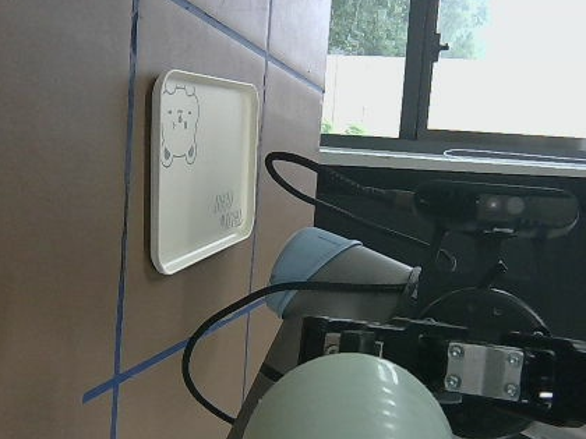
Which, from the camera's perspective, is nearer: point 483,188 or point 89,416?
point 483,188

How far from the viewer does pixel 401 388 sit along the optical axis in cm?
18.1

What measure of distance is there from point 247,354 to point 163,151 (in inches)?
17.43

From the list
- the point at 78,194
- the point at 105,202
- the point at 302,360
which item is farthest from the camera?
the point at 105,202

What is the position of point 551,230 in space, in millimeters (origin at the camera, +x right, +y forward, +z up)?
(130, 324, -6)

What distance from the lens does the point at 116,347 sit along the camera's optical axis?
640 mm

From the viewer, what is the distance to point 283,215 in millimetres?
1176

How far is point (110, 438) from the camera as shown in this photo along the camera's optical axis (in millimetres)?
646

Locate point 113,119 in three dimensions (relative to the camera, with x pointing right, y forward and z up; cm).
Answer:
(-16.3, 60.0, 9.1)

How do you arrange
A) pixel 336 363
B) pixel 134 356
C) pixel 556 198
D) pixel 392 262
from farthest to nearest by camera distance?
1. pixel 134 356
2. pixel 392 262
3. pixel 556 198
4. pixel 336 363

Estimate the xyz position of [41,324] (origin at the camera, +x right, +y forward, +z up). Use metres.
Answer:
(-0.202, 0.522, -0.084)

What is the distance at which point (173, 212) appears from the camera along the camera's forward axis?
0.73m

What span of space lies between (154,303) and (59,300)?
17.6 cm

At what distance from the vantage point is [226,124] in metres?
0.87

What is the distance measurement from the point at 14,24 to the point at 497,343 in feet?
1.29

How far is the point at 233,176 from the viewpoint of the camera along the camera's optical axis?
906mm

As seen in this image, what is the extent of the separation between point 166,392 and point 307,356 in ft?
1.84

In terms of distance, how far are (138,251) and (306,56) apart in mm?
674

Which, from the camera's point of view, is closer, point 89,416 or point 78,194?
point 78,194

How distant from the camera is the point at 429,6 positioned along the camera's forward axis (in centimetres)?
263.3

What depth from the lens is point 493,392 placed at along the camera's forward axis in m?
0.23

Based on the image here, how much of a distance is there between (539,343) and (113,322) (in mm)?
463
